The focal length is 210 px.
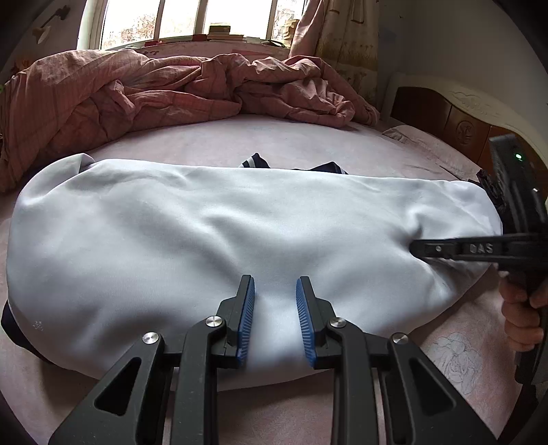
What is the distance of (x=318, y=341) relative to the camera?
2.80 inches

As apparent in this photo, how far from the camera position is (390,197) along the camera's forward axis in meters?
0.235

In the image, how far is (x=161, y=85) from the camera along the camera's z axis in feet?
1.385

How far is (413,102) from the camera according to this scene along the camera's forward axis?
1.030 metres

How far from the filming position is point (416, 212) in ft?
0.717

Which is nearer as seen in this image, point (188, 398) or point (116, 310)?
point (188, 398)

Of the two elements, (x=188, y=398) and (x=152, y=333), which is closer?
(x=188, y=398)

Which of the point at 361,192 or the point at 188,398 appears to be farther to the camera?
the point at 361,192

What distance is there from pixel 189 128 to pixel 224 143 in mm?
144

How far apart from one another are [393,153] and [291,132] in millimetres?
344

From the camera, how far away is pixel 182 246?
122 millimetres

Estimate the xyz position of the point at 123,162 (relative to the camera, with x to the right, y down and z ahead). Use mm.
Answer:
(-140, -62, 154)

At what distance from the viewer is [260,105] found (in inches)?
24.02

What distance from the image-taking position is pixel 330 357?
0.064 meters

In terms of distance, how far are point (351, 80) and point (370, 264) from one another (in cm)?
137.3

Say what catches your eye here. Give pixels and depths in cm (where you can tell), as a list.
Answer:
- rumpled quilt (144,89): 38.4 cm
- white garment (212,240): 13.4 cm
- headboard (456,116)

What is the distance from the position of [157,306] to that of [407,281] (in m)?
0.165

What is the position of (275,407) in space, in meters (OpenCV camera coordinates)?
(0.002, 0.099, 0.085)
